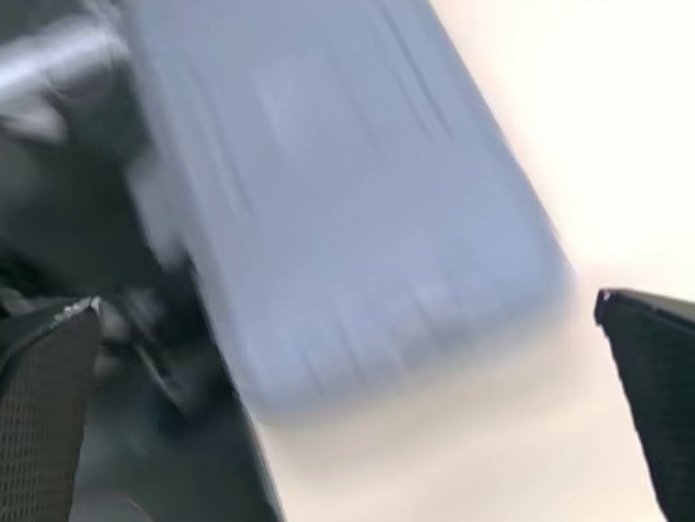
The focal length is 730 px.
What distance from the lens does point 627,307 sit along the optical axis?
0.098 metres

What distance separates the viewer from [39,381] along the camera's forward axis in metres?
0.073

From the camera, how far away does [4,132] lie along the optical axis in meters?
0.427

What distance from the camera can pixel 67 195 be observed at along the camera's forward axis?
0.465 m

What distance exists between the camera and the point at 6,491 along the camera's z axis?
0.208 feet

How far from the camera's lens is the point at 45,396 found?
75mm

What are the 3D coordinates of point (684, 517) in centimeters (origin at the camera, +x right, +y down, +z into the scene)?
(3.7, 2.9, 8.5)

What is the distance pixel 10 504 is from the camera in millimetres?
64

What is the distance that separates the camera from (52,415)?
0.077 m

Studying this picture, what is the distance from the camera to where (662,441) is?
0.295 feet
